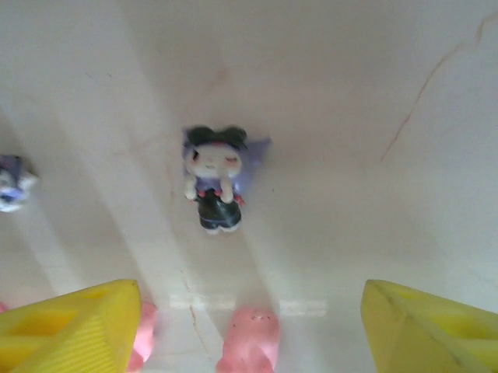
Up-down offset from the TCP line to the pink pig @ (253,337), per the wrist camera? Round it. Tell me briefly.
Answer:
About 7cm down.
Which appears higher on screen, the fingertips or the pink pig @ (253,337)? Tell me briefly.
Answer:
In the image, the fingertips appear higher than the pink pig @ (253,337).
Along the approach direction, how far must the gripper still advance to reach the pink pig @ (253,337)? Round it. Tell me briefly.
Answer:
Close to 4cm.
